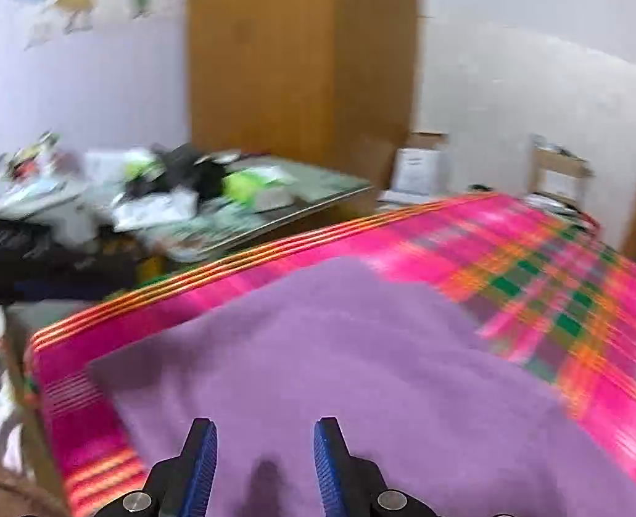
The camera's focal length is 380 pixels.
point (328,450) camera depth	9.2 cm
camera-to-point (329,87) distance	109.5 cm
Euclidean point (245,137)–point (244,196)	71.8 cm
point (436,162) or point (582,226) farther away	point (436,162)
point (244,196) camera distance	78.4 cm
